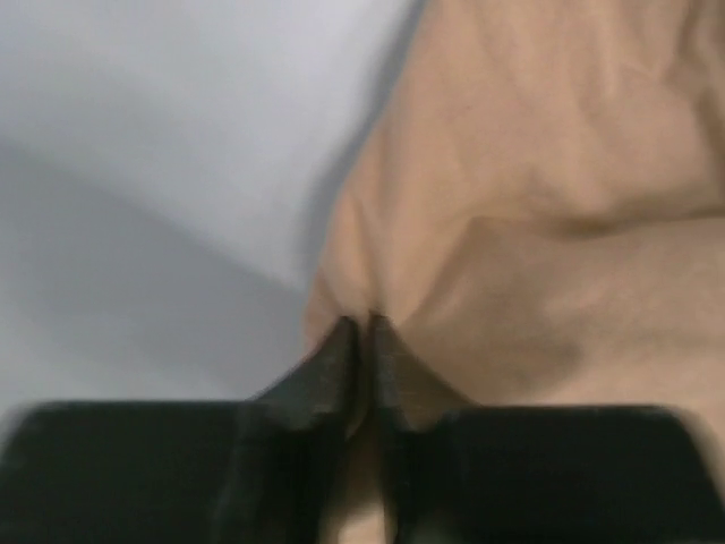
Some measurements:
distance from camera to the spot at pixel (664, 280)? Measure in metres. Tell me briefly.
Roughly 0.158 meters.
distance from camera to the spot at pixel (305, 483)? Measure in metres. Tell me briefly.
Roughly 0.047 meters.
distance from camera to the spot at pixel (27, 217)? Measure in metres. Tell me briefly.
Roughly 0.137 meters.
